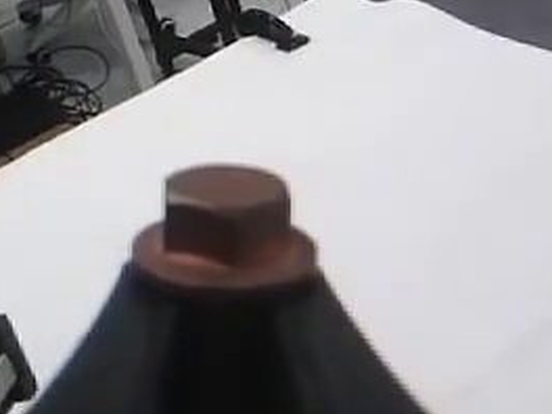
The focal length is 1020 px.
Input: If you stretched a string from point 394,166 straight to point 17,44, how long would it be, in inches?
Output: 97.9 inches
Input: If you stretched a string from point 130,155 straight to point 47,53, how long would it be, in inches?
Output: 86.5 inches
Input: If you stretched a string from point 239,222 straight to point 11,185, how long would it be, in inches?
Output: 24.7 inches
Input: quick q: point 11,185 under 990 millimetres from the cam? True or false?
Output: true
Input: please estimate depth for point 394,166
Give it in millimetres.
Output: 602 millimetres
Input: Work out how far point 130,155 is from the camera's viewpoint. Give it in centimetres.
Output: 69.9 centimetres
